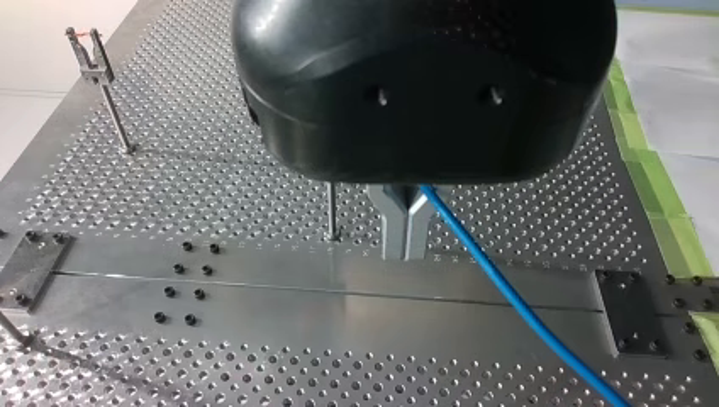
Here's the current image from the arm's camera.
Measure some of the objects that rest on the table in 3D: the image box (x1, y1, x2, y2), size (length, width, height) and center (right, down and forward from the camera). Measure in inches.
1. metal post: [326, 181, 339, 241]; [0.6, 0.5, 2.8]; [-1.2, 0.5, 22.7] in

